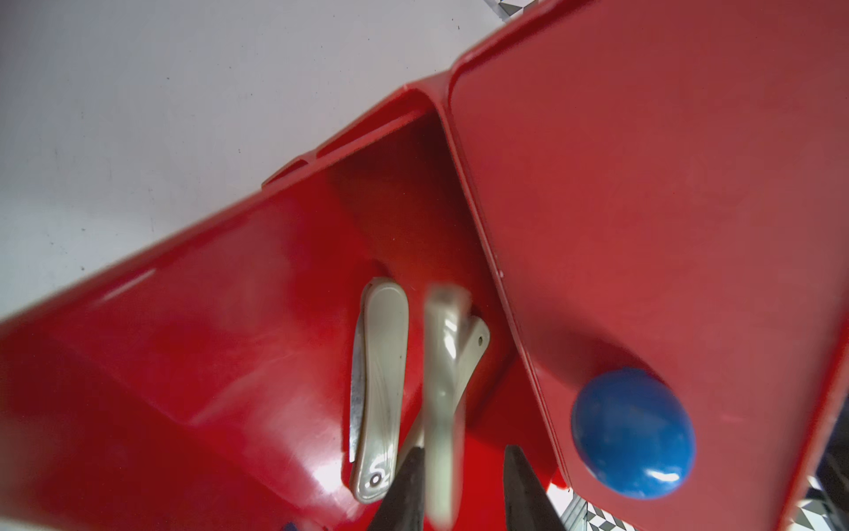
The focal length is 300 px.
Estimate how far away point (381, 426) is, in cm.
16.7
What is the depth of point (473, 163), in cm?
7.5
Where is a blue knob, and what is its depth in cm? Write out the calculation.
Pixel: (632, 435)
Edges: (586, 465), (681, 404)
Span in the image = sqrt((681 - 586)**2 + (465 - 404)**2) = 113 px
Real span ~ 3.0 cm
Depth = focal length * real span / span in the image = 300 * 3.0 / 113 = 8.0 cm
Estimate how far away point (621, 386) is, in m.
0.082
